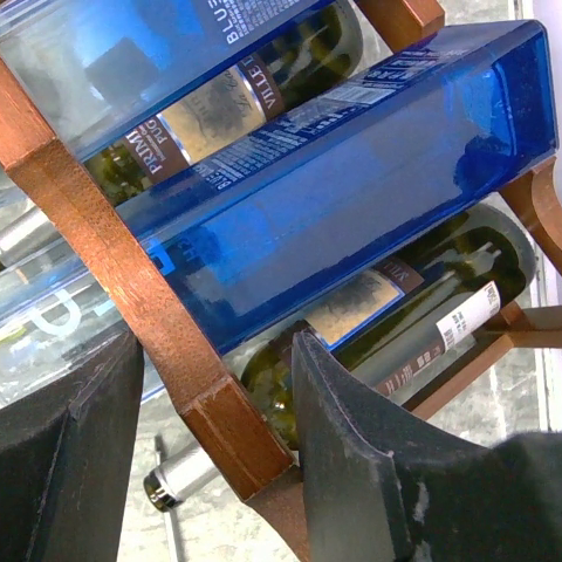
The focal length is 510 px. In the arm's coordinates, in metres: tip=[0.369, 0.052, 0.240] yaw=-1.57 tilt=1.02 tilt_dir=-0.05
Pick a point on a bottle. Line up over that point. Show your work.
Bottle: pixel (105, 57)
Where the gripper would land: (218, 342)
Gap right in the picture ≈ -0.044 m
Gap up in the picture ≈ 0.112 m
Picture right, in the arm's axes = (cos(yaw), sin(yaw)) = (cos(-1.57), sin(-1.57)) = (0.001, -1.000)
Picture up, in the arm's axes = (-sin(yaw), cos(yaw)) = (1.000, 0.001)
Move = gap right × picture right + gap up × picture up = -0.044 × (0.001, -1.000) + 0.112 × (1.000, 0.001) = (0.112, 0.044) m
New position = tip + move = (0.369, 0.052) + (0.112, 0.044) = (0.481, 0.096) m
Length of the move = √(0.112² + 0.044²) = 0.120 m
Lined up before moving (within 0.02 m)? 0.120 ≥ 0.02, so no
